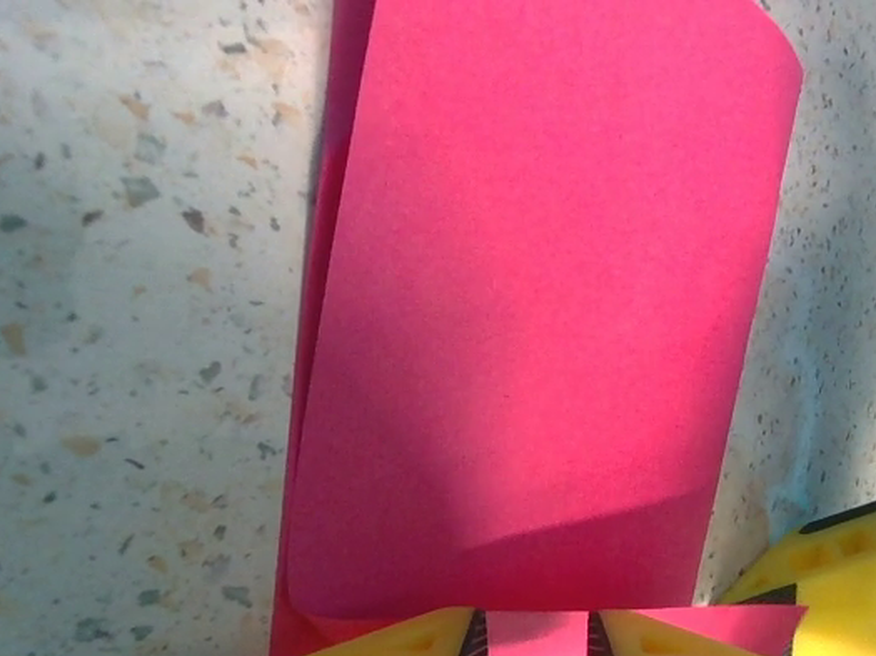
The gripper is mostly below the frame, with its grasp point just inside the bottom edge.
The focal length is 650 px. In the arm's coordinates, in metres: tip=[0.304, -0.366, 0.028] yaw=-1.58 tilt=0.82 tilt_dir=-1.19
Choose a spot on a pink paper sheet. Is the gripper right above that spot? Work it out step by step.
Pink paper sheet: pixel (564, 176)
Spot straight below the gripper: (470, 600)
Offset right in the image: about 0.018 m
Offset up in the image: about 0.066 m
Image right, in the arm's axes = (cos(yaw), sin(yaw)) = (cos(-1.58), sin(-1.58)) = (-0.009, -1.000)
Image up, in the arm's axes = (-sin(yaw), cos(yaw)) = (1.000, -0.009)
Move = offset right * image right + offset up * image up = 0.018 * (-0.009, -1.000) + 0.066 * (1.000, -0.009) = (0.066, -0.019) m
Target = tip + move = (0.304, -0.366) + (0.066, -0.019) = (0.370, -0.385) m
Length of the move = sqrt(0.066^2 + (-0.019)^2) = 0.069 m
Lined up (within 0.02 m)? 0.069 >= 0.02, so no
